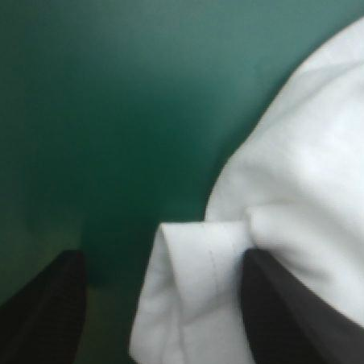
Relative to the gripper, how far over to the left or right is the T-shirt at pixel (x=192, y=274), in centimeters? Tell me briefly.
0.7 cm to the right.
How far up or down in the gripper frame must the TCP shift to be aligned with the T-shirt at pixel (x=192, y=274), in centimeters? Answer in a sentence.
Nudge it 0.4 cm up.
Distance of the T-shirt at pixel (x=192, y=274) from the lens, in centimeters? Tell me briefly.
11.5 cm from the camera.
